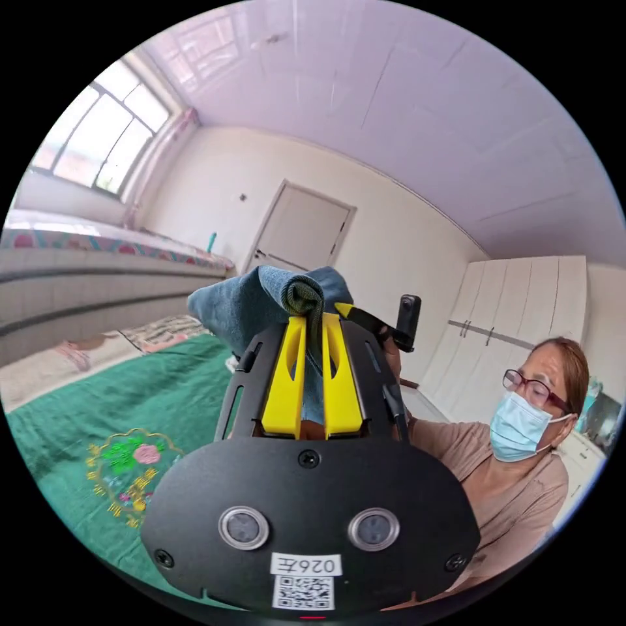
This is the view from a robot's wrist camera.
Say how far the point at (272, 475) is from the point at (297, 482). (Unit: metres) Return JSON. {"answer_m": 0.007}
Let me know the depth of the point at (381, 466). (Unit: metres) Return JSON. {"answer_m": 0.044}
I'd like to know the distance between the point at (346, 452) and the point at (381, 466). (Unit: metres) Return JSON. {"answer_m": 0.012}
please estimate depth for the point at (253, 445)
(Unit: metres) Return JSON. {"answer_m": 0.049}
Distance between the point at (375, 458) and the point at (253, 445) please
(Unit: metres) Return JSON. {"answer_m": 0.039}
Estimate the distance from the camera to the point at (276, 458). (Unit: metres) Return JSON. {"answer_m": 0.047}
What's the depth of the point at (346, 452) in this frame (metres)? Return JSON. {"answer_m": 0.049}
